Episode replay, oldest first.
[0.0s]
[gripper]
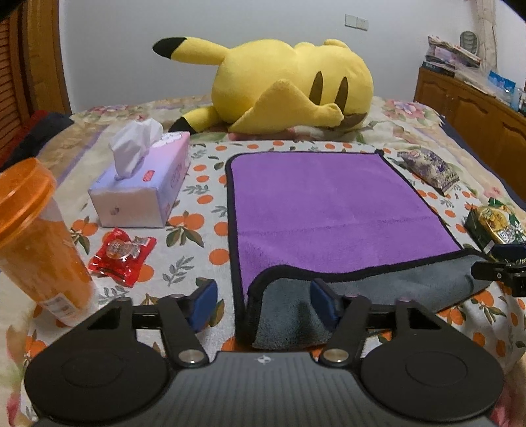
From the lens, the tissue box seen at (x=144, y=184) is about 23.0 centimeters away.
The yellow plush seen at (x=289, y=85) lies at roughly 38.4 centimeters from the camera.
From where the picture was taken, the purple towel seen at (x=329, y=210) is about 29.3 centimeters away.
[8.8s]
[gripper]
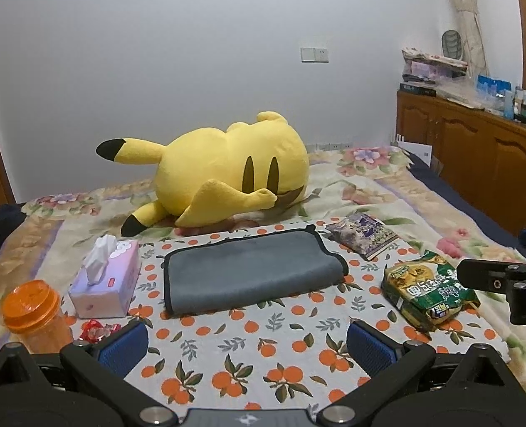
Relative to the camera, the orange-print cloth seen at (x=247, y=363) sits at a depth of 36.5 centimeters.
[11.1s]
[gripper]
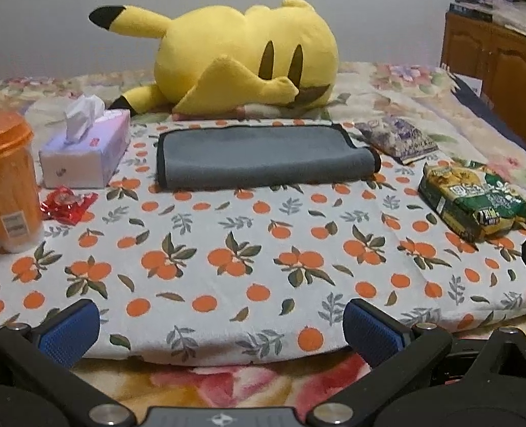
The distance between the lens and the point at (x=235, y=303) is 32.1 centimeters.
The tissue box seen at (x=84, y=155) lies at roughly 43.6 centimeters from the camera.
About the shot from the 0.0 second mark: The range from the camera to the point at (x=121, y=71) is 114.7 centimeters.
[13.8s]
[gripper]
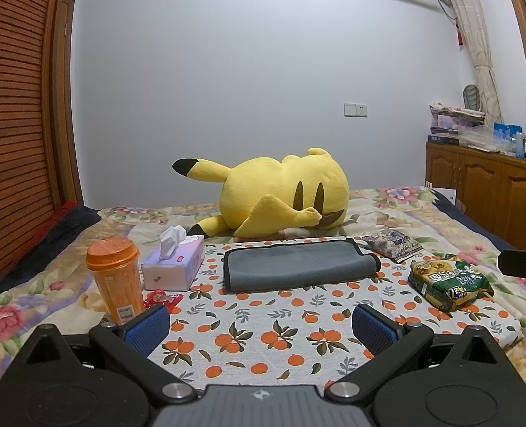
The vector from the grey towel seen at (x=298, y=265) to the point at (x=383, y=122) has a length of 169.0 centimeters.
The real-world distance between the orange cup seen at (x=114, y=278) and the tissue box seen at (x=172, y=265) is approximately 15.2 centimeters.
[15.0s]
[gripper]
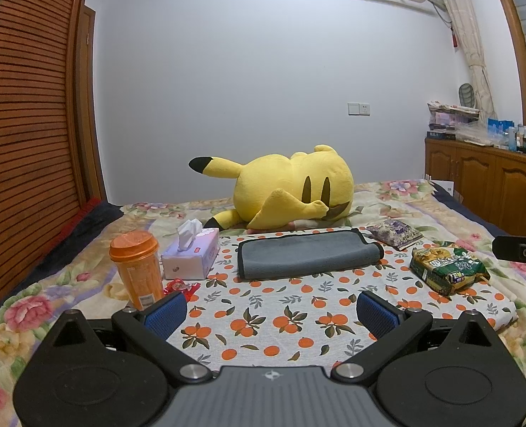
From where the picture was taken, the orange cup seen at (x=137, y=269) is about 36.1 centimeters away.
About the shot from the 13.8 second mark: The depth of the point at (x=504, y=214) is 111.9 centimeters.
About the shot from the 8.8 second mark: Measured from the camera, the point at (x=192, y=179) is 69.1 centimeters away.
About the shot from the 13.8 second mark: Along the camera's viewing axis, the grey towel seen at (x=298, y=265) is 55.8 centimeters out.
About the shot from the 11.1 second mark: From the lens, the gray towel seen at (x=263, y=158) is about 52.0 centimeters away.
